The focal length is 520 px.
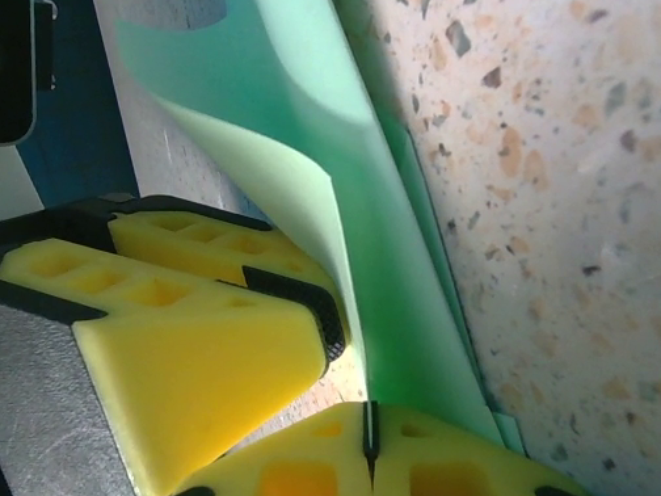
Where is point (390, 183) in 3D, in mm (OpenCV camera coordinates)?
(9, -10, 80)

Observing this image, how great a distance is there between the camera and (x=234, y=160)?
12.2cm

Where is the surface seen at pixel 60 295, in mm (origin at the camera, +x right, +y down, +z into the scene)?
(-46, 8, 90)

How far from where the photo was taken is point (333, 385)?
0.139m

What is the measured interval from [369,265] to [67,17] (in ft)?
2.051

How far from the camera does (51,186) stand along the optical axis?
2.096 feet

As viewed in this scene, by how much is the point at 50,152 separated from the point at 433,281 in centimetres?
65.8

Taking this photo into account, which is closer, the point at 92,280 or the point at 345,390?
the point at 92,280

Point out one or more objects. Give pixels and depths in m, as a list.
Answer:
- paper plane [299,117]: 0.101 m

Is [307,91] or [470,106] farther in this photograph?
[307,91]

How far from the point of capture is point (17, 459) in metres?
0.098

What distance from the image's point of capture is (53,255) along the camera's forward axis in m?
0.105

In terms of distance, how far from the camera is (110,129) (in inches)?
24.41

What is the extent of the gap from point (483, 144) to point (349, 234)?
1.47 inches

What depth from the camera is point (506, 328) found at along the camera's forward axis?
67 mm

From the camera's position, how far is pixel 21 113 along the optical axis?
0.130m

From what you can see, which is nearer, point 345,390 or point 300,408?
point 345,390

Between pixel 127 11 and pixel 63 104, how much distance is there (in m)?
0.326
